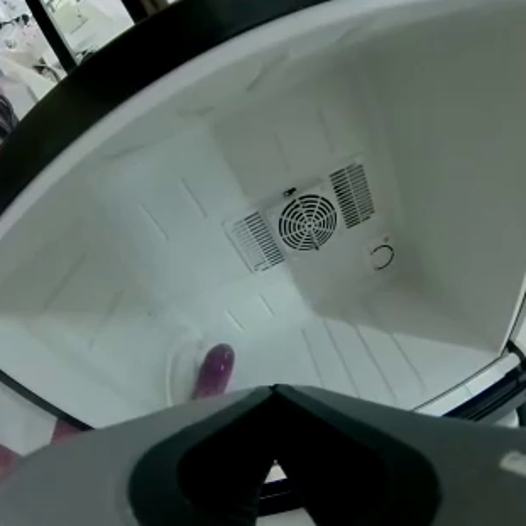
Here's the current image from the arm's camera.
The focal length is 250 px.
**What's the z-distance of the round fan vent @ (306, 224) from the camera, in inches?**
~14.0 in

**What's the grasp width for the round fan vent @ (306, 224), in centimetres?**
~8.7 cm

